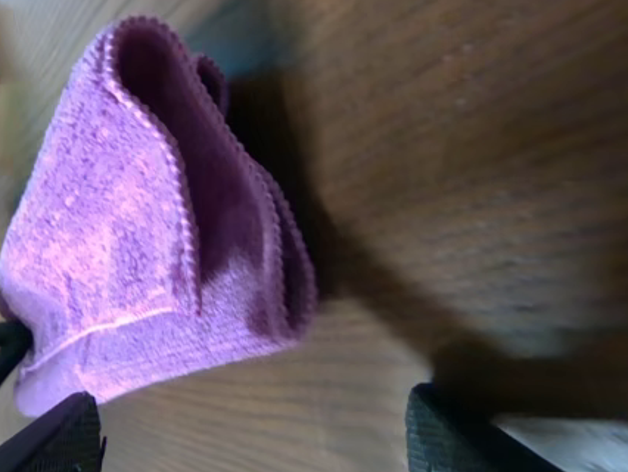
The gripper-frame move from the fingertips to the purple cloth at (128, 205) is 3 cm left, 2 cm up and 6 cm forward.
